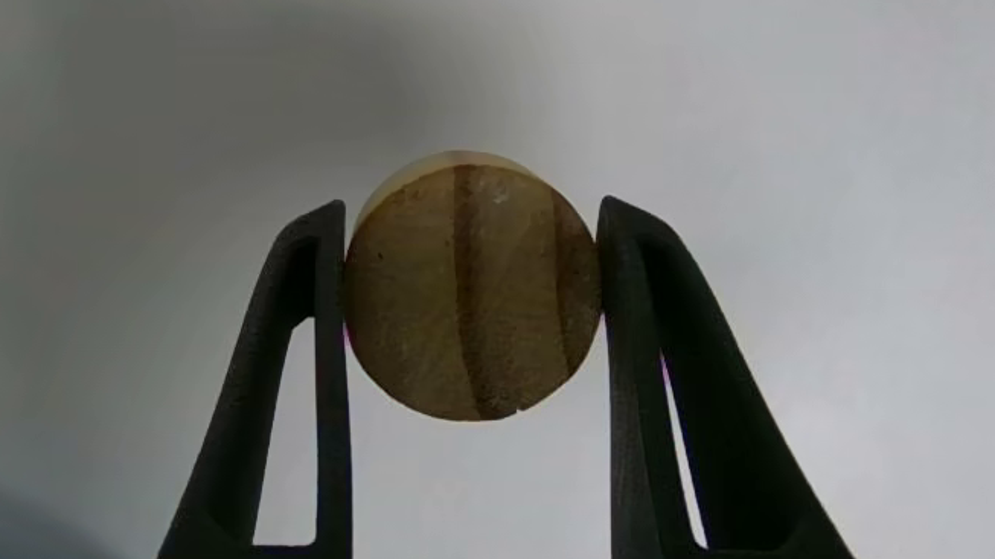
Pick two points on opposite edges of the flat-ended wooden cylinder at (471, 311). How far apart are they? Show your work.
Real size ≈ 3.4 cm
Opposite edges: (471, 153), (471, 421)
Apparent size = 421 - 153 = 268 px
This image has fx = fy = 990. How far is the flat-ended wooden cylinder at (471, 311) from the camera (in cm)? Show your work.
Distance = focal length * real size / apparent size = 990 * 3.4 / 268 = 12.6 cm
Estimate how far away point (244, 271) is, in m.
0.239
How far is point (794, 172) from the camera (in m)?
0.226
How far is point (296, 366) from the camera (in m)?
0.240
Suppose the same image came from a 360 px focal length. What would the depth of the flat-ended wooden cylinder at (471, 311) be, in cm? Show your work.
Distance = focal length * real size / apparent size = 360 * 3.4 / 268 = 4.6 cm
